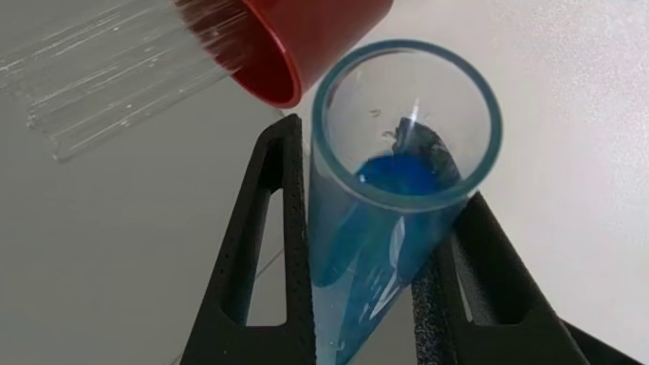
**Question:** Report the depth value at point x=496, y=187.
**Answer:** 39.8 centimeters

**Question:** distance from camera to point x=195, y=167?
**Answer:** 54.4 centimeters

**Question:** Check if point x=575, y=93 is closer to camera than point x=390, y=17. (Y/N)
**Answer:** Y

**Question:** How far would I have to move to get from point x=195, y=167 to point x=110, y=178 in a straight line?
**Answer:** 8.0 centimeters

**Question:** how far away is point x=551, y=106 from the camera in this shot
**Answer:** 30.0 centimeters

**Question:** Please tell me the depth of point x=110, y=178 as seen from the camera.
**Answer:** 49.0 centimeters

